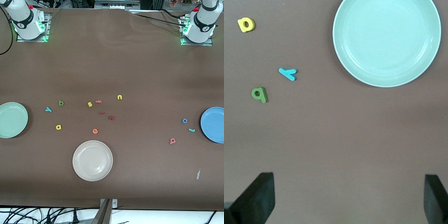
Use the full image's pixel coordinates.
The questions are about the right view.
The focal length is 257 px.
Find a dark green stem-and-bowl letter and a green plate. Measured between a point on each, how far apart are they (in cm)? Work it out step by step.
Dark green stem-and-bowl letter: at (259, 94), depth ~ 51.1 cm
Green plate: at (386, 32), depth ~ 48.6 cm
Difference across the image ~ 27.8 cm
Depth difference = 51.1 - 48.6 = 2.5 cm
Distance = sqrt(difference across the image**2 + depth difference**2) = sqrt(27.8**2 + 2.5**2) = 27.9 cm
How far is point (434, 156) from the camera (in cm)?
56.6
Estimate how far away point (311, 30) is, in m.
0.485
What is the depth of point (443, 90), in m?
0.525
